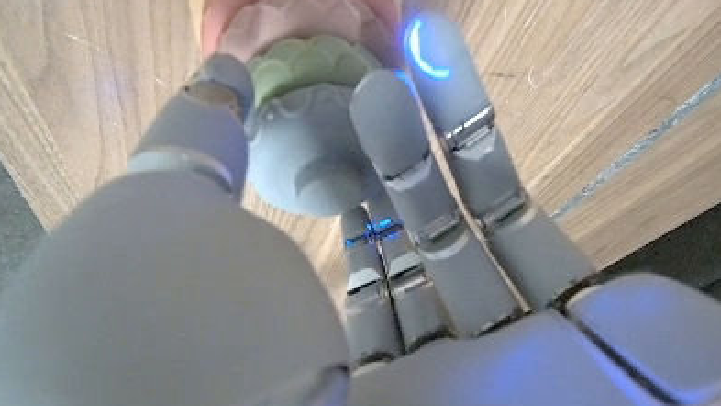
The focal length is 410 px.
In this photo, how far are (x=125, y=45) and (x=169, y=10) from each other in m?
0.029

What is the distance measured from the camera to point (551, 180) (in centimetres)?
38.0

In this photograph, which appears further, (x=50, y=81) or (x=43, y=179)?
(x=43, y=179)

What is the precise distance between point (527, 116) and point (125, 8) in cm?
24.6

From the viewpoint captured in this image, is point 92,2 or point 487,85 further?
point 487,85

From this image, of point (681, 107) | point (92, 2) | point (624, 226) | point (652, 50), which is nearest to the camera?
point (92, 2)

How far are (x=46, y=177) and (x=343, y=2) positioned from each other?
225 mm

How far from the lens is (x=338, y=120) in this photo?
0.443ft

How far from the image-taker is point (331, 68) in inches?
5.34

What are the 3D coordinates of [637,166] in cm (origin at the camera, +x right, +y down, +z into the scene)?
(26.9, -3.2, 38.5)

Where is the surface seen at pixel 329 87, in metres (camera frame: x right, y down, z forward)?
(-0.009, -0.033, 0.134)

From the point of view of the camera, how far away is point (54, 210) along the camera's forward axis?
293 millimetres

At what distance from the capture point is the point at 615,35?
0.809ft

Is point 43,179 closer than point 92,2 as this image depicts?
No

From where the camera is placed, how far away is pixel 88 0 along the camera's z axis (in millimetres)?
185

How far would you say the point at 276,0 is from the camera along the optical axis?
0.479 feet

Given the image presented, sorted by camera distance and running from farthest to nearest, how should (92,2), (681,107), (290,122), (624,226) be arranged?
(624,226)
(681,107)
(92,2)
(290,122)

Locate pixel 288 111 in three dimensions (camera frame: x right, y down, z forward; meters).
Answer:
(-0.022, -0.026, 0.132)

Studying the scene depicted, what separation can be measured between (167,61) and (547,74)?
221 millimetres

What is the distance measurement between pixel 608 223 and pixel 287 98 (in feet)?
1.630

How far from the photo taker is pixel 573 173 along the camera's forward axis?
0.375 metres

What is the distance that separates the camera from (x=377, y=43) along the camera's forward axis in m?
0.155

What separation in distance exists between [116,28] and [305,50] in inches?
4.45
